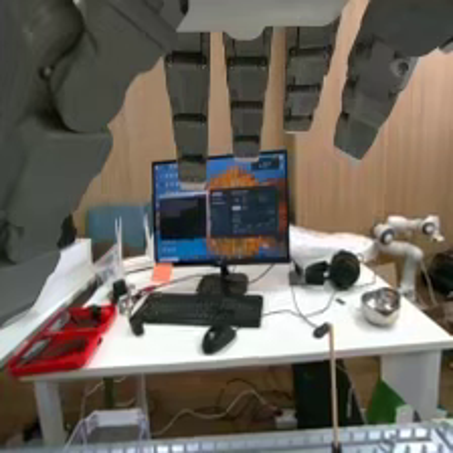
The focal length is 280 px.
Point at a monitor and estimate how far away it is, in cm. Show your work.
Location: (241, 215)
Edges: (155, 212), (288, 206)
Size in pixels = sqrt((288 - 155)**2 + (212 - 206)**2) = 133 px
Physical size ~ 53.8 cm
Distance = focal length * physical size / size in pixels = 280 * 53.8 / 133 = 113.3 cm
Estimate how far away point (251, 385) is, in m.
1.802
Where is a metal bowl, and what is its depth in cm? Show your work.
Location: (379, 308)
Edges: (363, 306), (399, 306)
Size in pixels = 399 - 363 = 36 px
Physical size ~ 10.6 cm
Distance = focal length * physical size / size in pixels = 280 * 10.6 / 36 = 82.4 cm
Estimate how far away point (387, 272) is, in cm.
210.0
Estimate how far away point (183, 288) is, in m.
1.160
